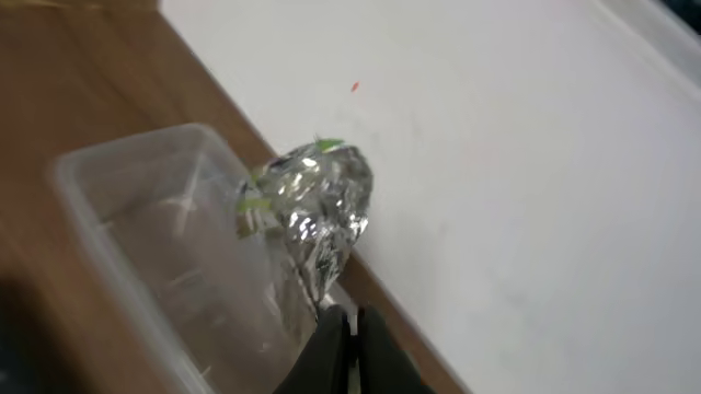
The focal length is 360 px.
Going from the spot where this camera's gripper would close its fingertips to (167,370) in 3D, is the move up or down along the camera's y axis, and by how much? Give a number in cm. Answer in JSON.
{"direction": "down", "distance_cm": 11.4}

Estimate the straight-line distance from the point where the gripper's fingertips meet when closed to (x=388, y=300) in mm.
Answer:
389

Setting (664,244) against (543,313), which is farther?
(543,313)

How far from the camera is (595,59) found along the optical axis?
0.264 meters

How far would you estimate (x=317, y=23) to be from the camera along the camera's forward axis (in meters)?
0.395

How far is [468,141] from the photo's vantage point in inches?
13.36

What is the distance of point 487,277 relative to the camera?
1.233 feet

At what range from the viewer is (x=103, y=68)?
0.432 metres

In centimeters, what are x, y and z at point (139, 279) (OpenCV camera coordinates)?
(-19.2, 7.4, 31.8)

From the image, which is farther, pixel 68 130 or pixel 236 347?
pixel 68 130

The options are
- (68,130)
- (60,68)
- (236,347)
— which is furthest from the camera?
(60,68)

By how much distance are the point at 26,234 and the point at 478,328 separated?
0.452 m

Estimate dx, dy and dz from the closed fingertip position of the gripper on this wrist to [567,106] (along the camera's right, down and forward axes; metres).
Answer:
(0.173, -0.107, 0.188)

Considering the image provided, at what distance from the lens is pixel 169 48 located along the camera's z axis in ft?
1.681

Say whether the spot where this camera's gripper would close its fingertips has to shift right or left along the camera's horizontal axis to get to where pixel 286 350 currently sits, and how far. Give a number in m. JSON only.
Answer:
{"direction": "left", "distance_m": 0.064}

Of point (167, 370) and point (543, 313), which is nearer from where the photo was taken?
point (167, 370)

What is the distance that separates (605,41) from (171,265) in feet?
1.346

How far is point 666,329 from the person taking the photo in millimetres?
294

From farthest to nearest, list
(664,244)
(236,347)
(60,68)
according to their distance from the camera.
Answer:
(60,68), (236,347), (664,244)

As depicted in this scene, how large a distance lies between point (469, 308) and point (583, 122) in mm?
228

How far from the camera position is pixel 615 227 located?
0.955 ft

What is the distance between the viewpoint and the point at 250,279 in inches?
14.04

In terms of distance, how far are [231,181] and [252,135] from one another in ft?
0.574

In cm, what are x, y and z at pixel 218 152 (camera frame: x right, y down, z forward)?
(-13.3, -4.4, 34.9)

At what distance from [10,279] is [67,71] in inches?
9.85

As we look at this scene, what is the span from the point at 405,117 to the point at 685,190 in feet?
0.764

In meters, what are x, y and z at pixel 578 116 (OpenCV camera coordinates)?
(0.180, -0.065, 0.281)
